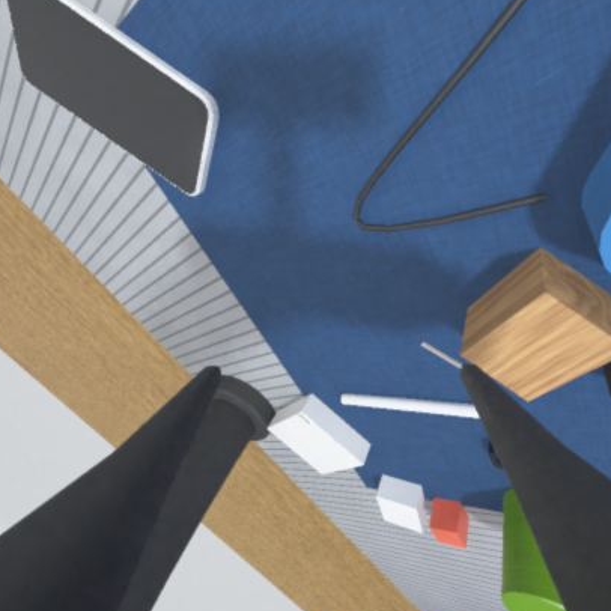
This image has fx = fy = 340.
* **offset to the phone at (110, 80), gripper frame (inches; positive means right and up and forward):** (-6, +5, +5)
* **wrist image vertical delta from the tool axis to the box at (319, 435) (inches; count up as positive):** -7
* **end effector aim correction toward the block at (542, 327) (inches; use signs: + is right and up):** (+4, +1)
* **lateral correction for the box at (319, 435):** left
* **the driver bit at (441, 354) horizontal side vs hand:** right
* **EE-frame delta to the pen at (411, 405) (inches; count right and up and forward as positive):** (+2, -4, +4)
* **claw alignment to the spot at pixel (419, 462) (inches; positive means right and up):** (+3, -8)
